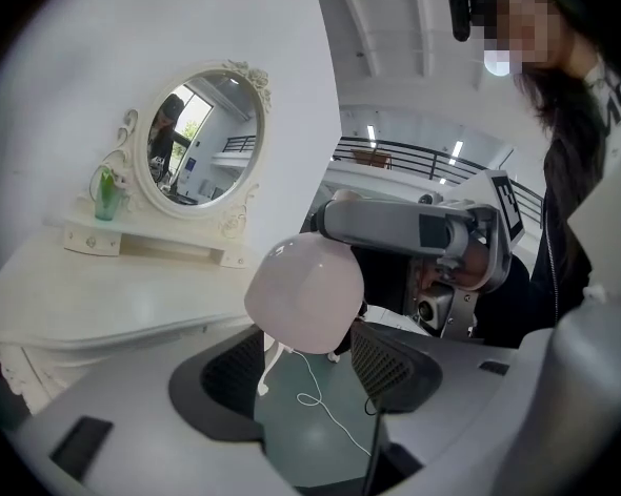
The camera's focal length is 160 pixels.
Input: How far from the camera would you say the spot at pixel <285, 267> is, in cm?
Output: 8.6 cm
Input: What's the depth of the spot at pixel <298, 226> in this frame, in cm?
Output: 122.4 cm
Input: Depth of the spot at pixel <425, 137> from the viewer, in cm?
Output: 361.8 cm
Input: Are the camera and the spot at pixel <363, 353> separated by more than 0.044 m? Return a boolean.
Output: true
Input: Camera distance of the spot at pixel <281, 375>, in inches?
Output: 36.9 in
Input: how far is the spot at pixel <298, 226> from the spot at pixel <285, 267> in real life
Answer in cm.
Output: 115.5 cm
